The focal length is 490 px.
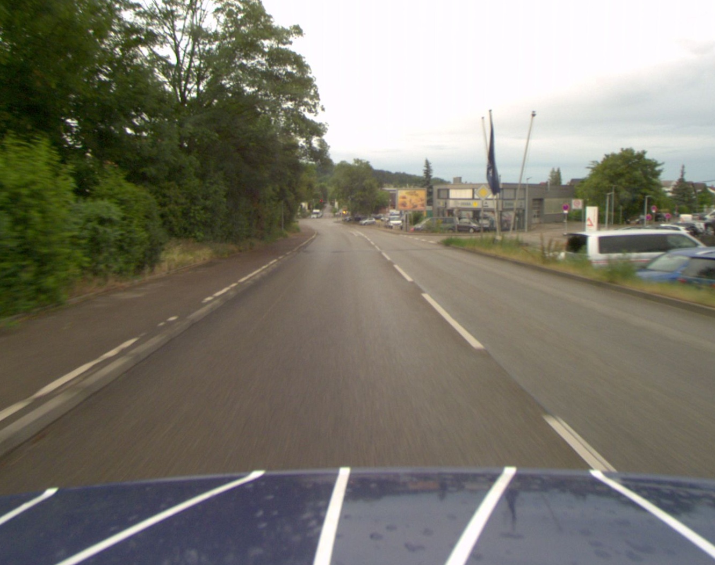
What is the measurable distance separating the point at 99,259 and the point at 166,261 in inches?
132

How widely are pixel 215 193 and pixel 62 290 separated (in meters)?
10.5

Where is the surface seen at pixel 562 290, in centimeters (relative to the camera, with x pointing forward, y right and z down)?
(1030, 420, 13)

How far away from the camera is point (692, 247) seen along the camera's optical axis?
45.9ft

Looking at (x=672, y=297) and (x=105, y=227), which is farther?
(x=105, y=227)

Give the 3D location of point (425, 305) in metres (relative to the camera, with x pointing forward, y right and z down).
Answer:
(8.76, 1.19, 0.39)

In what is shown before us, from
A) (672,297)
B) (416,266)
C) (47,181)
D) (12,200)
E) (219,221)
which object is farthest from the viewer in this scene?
(219,221)

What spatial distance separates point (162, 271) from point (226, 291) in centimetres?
313

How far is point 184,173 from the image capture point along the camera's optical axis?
17634mm

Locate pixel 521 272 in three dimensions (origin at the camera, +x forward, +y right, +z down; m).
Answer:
(13.45, 4.44, -0.33)

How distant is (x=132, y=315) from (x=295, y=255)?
13.5m

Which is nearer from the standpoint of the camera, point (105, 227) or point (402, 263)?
point (105, 227)

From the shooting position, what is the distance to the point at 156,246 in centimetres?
1198

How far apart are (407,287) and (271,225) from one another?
76.5 ft

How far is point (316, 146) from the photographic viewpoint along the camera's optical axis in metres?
23.9

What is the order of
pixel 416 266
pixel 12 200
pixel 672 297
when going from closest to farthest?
pixel 12 200, pixel 672 297, pixel 416 266

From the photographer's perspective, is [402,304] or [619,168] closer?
[402,304]

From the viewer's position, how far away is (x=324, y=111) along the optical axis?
22.2 metres

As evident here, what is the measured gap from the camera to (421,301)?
9.31 m

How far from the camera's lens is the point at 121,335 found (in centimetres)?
692

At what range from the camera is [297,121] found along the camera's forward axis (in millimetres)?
18642

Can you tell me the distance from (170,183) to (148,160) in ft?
4.82

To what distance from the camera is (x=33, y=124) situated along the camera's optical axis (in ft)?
47.6
